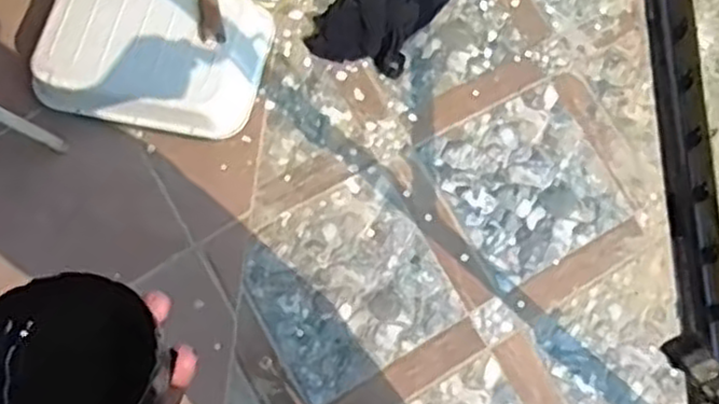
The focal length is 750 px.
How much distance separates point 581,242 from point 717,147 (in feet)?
1.21

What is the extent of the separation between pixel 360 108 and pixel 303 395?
525 mm

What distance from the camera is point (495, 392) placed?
51.91 inches

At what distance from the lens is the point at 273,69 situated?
1.41 m

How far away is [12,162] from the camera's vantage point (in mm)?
1419

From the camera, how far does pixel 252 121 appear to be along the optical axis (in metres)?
1.38

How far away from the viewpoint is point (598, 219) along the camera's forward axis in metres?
1.41

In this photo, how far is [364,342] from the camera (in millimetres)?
1318

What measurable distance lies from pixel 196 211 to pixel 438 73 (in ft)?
1.70

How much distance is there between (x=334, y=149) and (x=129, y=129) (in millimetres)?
370

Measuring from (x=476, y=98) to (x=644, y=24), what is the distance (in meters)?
0.42

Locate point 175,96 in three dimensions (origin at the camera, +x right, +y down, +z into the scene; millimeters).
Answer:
(-313, -182, 1311)

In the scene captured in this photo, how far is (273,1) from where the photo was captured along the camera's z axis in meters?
1.40

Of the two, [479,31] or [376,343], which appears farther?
[479,31]

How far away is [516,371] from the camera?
1333 millimetres

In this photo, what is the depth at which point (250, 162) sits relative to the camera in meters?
1.37

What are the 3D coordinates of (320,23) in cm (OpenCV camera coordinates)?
(-7.1, -33.9, 141.8)

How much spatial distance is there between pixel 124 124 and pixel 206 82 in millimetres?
184

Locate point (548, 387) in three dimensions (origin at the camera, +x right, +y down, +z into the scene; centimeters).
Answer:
(33.7, 32.9, 132.7)
